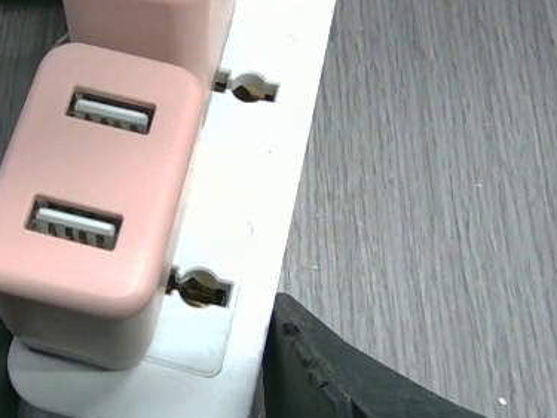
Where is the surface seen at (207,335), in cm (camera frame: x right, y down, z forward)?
(-1.4, 2.4, 12.3)

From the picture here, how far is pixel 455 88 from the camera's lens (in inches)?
7.84

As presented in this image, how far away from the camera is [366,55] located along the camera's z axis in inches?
7.80

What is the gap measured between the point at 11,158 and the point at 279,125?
71 mm

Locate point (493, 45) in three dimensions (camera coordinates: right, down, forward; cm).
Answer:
(6.2, -4.8, 20.8)

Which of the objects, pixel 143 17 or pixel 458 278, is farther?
pixel 458 278

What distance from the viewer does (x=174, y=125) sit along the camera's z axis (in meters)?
0.091

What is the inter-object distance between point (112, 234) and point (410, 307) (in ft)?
0.340

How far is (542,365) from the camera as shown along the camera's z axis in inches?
6.71

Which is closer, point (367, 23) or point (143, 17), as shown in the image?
point (143, 17)

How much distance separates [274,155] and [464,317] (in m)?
0.068

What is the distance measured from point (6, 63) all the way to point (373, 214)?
111mm

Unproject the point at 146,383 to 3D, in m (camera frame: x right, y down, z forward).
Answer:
(-0.025, 0.032, 0.117)

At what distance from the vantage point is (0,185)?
0.082 meters

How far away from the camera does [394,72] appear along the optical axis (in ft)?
0.648

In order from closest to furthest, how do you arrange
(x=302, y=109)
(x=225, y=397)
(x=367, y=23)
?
(x=225, y=397)
(x=302, y=109)
(x=367, y=23)

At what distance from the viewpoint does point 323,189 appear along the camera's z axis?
0.178m

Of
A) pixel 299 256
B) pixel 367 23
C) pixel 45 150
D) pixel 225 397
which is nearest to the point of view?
pixel 45 150

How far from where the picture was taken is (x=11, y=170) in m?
0.083

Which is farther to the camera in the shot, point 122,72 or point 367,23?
point 367,23

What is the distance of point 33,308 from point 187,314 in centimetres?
4.4

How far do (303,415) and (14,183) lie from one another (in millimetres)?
57

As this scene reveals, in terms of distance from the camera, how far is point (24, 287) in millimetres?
78
